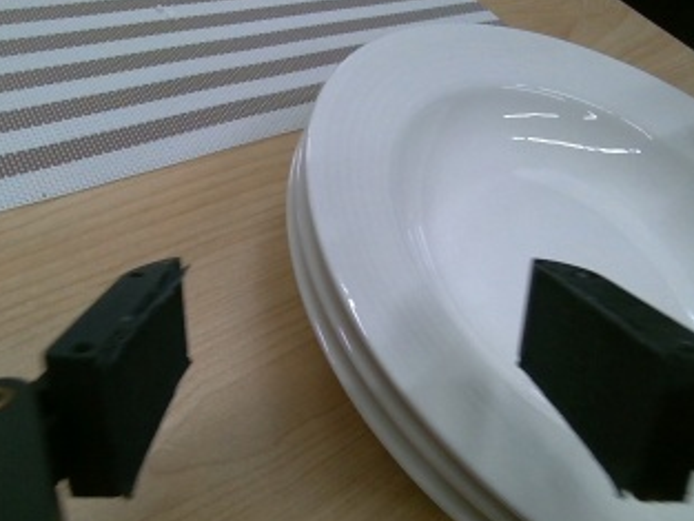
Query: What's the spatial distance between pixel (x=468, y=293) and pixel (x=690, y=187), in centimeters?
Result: Just about 11.4 centimeters.
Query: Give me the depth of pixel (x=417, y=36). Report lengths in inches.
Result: The depth is 7.4 inches.
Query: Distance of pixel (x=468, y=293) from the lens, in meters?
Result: Close to 0.164 meters.
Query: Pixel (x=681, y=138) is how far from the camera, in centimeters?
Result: Close to 20.9 centimeters.
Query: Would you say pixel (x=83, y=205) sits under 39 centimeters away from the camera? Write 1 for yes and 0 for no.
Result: 1
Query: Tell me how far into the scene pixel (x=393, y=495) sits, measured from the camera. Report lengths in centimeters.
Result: 14.2 centimeters or so.
